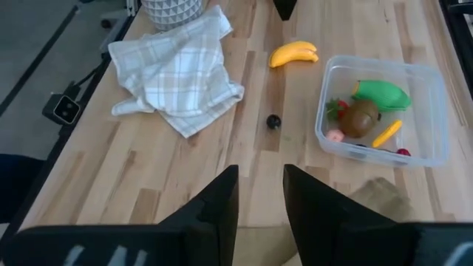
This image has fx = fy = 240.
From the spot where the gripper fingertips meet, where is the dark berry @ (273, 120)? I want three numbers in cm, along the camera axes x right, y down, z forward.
(4.6, -4.0, 30.5)
